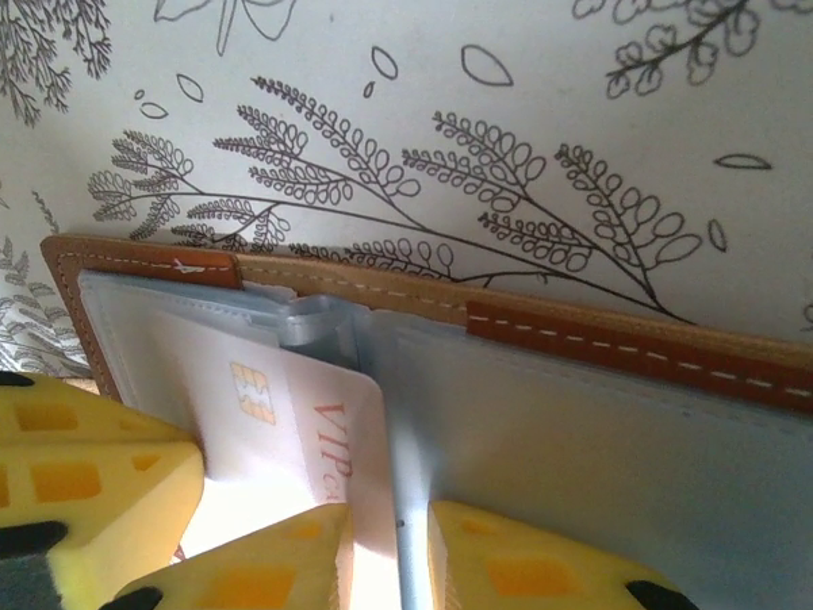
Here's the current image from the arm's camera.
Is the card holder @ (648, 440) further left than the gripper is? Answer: nope
